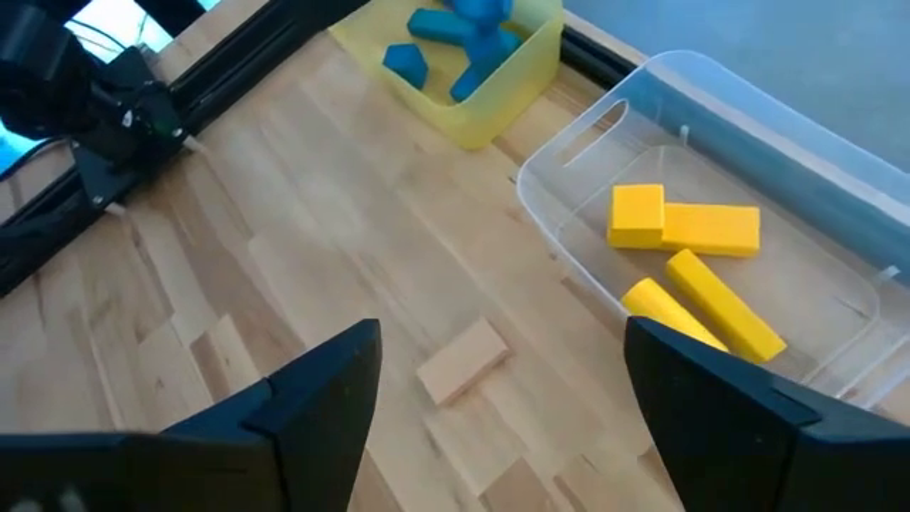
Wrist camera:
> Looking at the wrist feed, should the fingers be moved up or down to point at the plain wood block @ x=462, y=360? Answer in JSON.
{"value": "down"}
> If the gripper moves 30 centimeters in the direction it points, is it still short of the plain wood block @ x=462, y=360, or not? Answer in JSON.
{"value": false}
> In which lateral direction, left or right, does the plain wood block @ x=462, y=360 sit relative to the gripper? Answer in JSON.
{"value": "left"}
